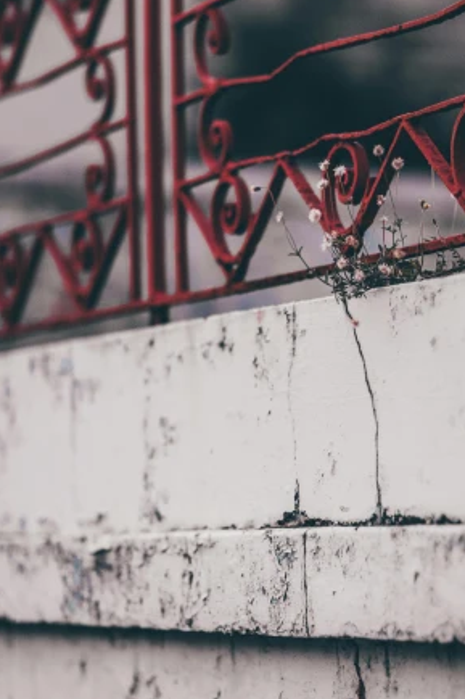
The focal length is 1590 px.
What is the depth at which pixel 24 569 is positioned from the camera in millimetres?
3913

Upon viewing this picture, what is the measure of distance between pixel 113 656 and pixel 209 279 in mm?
8596

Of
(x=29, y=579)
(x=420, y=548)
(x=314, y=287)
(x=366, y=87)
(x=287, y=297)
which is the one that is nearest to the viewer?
(x=420, y=548)

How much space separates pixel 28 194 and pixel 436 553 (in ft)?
37.4

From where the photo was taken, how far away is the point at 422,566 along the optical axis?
2.72 metres

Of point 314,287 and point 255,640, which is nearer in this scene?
point 255,640

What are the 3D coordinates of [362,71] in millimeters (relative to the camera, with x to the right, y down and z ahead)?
(1276, -2720, 15517)

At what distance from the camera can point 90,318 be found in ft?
13.0

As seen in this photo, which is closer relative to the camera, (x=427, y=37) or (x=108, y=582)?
(x=108, y=582)

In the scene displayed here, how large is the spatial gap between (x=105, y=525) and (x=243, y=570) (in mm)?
620

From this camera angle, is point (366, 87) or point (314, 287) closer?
point (314, 287)

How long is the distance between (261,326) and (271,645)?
2.09 feet

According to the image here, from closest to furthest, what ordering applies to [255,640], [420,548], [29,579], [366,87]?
[420,548] < [255,640] < [29,579] < [366,87]

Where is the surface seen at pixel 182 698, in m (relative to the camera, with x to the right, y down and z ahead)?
(-0.11, 0.75, 3.44)

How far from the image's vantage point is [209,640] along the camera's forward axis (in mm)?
3346

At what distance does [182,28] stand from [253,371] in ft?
3.00

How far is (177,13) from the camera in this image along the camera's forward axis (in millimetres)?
3721

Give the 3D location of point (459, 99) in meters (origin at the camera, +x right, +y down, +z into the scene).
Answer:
(0.41, -0.45, 2.82)

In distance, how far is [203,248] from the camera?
12.3 meters

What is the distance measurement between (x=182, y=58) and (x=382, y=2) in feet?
43.5

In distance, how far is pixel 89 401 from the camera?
12.5 ft

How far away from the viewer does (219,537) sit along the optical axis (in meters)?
3.26

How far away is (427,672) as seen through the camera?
2789mm
